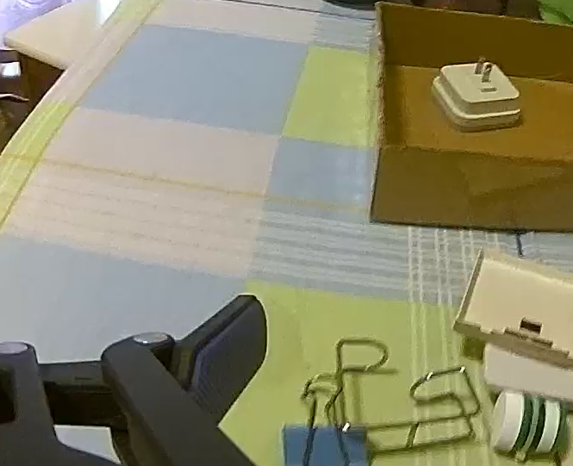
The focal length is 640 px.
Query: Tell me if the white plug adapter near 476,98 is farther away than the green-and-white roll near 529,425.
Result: yes
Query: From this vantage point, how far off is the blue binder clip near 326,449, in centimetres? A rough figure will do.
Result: 30 centimetres
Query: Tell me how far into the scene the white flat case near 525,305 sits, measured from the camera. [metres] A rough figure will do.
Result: 0.36 metres
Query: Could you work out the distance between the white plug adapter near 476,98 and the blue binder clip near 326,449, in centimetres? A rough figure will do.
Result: 31 centimetres
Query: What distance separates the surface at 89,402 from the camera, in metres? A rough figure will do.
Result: 0.10 metres
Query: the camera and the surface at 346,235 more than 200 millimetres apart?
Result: yes
